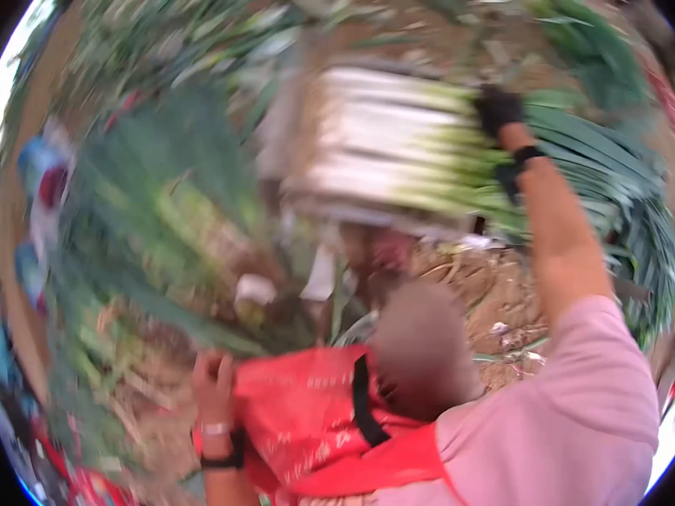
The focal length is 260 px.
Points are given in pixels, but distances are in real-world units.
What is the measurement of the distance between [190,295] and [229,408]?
0.444m

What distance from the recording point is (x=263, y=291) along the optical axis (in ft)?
1.998

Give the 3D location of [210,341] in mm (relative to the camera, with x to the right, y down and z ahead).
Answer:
(-386, 270, 690)

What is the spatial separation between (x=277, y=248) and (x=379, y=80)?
18.03 inches

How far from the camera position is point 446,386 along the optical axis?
28.9 cm

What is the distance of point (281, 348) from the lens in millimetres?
653

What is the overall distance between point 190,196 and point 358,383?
62.2 centimetres

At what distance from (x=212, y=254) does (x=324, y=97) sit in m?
0.457

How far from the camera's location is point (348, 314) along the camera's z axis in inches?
25.93

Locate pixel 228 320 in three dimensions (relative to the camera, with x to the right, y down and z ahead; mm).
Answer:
(-302, 189, 656)

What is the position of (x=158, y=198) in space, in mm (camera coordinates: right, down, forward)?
(-496, -146, 583)

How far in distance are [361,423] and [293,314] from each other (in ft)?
1.294

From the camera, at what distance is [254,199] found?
65.7 centimetres

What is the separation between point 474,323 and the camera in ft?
2.297

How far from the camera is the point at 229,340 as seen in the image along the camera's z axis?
674 millimetres

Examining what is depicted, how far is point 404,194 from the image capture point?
1.534ft

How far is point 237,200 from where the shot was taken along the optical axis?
25.74 inches
